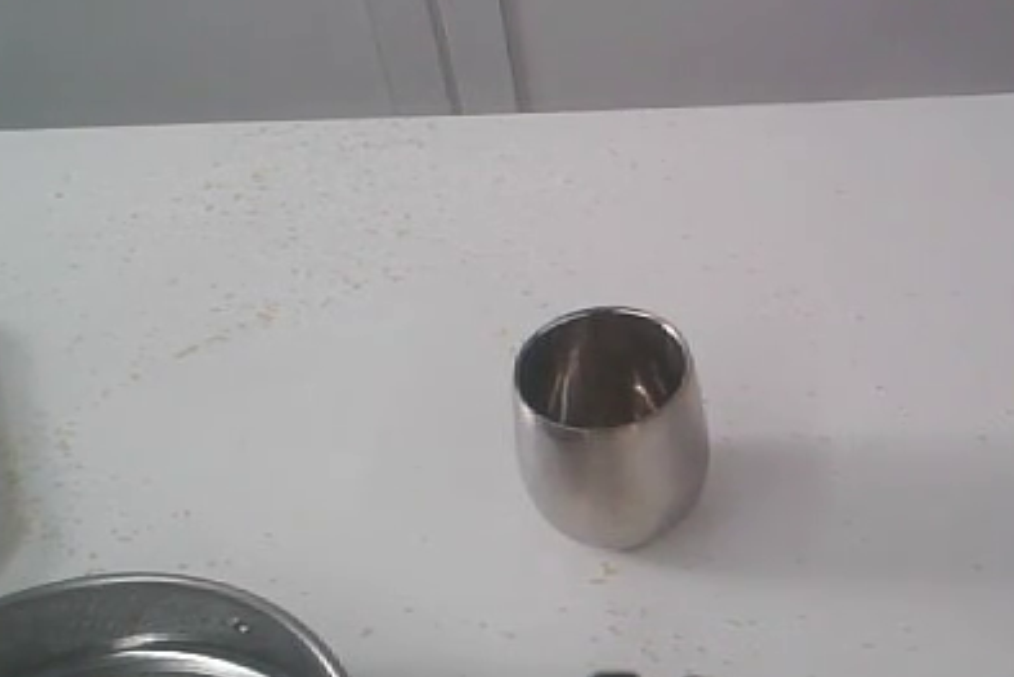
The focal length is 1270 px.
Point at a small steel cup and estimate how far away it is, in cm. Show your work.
Location: (606, 392)
Edge pixels: (590, 309), (630, 548)
Apparent span = sqrt((630 - 590)**2 + (548 - 309)**2) = 242 px
Physical span ~ 9.4 cm
Depth = focal length * physical span / apparent span = 1270 * 9.4 / 242 = 49.3 cm
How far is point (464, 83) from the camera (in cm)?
116.6
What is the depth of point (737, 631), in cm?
47.1
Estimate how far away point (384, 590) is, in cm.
49.9
